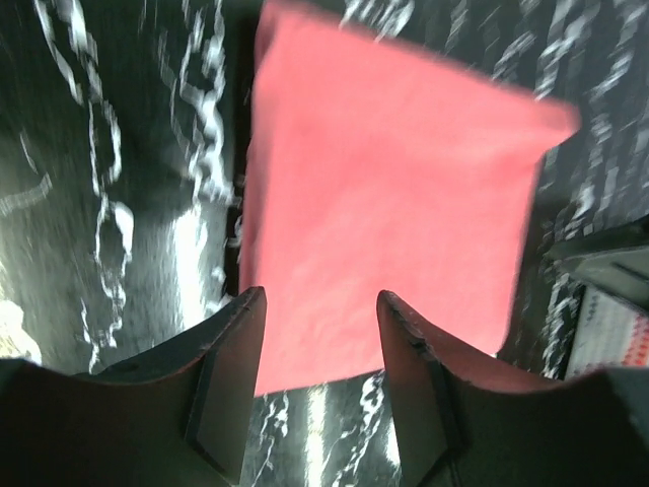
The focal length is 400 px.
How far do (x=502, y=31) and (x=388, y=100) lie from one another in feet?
0.495

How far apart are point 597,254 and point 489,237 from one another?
0.080 meters

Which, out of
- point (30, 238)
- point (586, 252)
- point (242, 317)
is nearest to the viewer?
point (242, 317)

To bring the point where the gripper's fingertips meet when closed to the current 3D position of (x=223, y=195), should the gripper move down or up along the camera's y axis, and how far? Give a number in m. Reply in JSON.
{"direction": "up", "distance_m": 0.051}

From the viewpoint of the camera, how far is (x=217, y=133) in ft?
0.766

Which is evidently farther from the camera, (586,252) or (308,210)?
(586,252)

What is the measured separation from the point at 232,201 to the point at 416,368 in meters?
0.186

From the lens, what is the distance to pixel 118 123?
0.206m

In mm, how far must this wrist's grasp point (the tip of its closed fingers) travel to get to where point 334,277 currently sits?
118

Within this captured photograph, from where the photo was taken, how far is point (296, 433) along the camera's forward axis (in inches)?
13.11

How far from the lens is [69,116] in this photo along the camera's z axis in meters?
0.194

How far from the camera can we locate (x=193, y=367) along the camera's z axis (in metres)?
0.074

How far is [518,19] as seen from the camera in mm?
335

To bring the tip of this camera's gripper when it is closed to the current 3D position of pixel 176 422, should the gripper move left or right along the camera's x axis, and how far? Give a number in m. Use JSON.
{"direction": "left", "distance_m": 0.022}

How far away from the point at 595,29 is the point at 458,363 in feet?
1.530

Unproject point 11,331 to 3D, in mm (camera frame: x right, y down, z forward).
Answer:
(-166, 44, 207)

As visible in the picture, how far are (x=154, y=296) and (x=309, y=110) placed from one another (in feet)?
0.479

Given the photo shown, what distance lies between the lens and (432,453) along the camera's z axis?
7.7 cm

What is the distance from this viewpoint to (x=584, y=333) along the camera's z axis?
53.2 centimetres

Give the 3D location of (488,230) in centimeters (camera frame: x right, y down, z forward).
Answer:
(13.8, -1.4, 33.6)

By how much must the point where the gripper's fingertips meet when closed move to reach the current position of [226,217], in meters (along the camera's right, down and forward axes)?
(-0.061, -0.038, 0.101)

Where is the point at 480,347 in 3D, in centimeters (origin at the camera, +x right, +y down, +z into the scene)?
(14.1, 9.2, 36.0)

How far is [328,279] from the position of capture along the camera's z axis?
0.264 m

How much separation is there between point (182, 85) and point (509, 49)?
0.918ft

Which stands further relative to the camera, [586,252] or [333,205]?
[586,252]

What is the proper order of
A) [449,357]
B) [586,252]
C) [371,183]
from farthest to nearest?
[586,252] → [371,183] → [449,357]
